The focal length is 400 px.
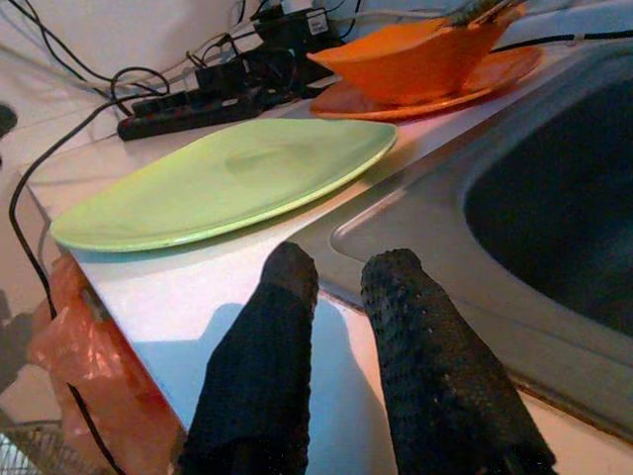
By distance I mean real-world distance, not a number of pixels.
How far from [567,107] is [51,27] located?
69.9 centimetres

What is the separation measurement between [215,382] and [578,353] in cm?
9.1

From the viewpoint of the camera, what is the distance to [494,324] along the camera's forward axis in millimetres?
114

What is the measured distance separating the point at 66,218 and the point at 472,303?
27.0 cm

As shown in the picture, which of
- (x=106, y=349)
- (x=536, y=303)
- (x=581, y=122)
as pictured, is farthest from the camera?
(x=106, y=349)

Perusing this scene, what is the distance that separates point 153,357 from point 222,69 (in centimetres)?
46.0

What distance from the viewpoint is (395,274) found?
86mm

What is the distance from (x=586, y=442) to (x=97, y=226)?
0.279 metres

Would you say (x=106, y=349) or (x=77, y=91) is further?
(x=77, y=91)

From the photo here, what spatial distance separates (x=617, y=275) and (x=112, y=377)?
0.491 metres

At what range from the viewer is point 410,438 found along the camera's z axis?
0.205ft

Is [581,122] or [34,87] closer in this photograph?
[581,122]

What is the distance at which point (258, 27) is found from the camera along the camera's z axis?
2.147ft

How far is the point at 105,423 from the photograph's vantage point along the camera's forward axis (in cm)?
43.5

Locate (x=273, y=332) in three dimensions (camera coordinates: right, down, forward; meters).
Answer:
(-0.007, 0.017, 0.068)

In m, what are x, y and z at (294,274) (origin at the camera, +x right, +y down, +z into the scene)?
(-0.004, 0.009, 0.088)

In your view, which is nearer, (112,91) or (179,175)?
(179,175)

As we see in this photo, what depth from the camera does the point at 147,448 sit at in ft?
1.501

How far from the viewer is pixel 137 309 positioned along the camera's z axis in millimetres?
185

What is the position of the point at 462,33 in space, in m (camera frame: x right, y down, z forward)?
(0.111, -0.149, 0.291)

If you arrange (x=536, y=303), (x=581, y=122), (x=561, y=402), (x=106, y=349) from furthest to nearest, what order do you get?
(x=106, y=349) > (x=581, y=122) > (x=536, y=303) > (x=561, y=402)

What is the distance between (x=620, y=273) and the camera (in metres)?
0.344

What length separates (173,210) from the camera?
27.5cm
